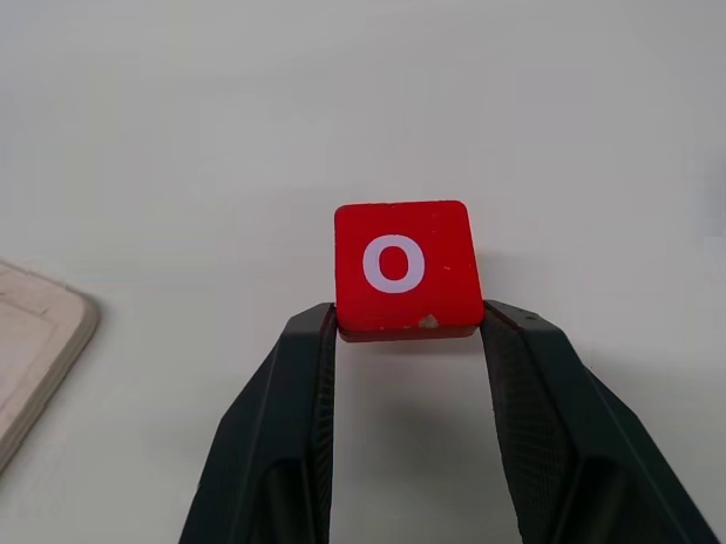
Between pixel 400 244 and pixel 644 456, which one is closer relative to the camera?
pixel 644 456

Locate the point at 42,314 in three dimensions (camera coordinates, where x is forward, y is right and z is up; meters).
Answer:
(0.137, -0.096, -0.013)

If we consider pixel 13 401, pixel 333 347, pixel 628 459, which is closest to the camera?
pixel 628 459

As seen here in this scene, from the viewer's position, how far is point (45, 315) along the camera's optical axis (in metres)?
0.14

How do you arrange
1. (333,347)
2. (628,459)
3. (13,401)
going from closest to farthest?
1. (628,459)
2. (333,347)
3. (13,401)

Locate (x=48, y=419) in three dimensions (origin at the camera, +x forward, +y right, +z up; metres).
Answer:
(0.125, -0.086, -0.040)

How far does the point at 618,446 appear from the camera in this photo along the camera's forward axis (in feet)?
0.20

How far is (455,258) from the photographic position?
9.8 centimetres

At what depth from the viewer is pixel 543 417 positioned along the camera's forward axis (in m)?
0.07

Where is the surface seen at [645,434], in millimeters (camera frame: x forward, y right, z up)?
(63, 39, -22)

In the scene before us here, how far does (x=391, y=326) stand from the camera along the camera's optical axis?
9.4cm

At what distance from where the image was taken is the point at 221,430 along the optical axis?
0.06 m

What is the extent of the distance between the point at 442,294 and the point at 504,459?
3.3cm

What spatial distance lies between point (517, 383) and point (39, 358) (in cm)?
13.0

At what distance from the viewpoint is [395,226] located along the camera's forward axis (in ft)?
0.33

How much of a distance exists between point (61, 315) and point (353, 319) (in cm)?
9.8

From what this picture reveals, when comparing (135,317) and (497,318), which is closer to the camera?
(497,318)

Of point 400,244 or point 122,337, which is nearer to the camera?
point 400,244

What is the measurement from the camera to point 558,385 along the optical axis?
66 millimetres

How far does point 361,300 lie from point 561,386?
4.2cm

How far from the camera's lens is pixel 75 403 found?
0.417 feet

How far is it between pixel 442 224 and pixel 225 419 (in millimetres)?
60

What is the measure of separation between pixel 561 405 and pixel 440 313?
3.4 centimetres
